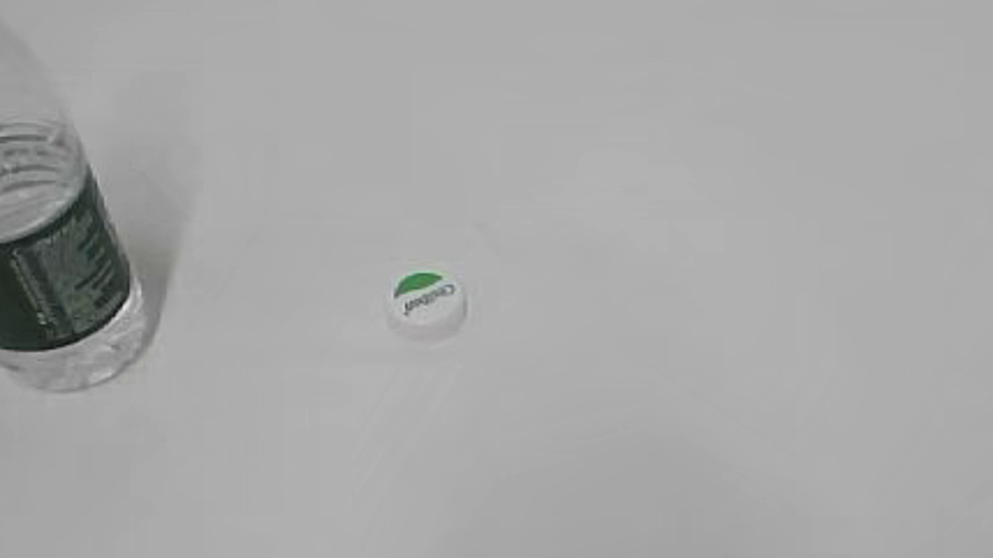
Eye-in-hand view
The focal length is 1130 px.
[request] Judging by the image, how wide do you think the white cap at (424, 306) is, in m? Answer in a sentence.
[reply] To fit around the white cap at (424, 306), the fingers should spread 0.030 meters.
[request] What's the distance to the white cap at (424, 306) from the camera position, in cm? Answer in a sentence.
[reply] Along the camera's viewing axis, the white cap at (424, 306) is 43.1 centimeters out.
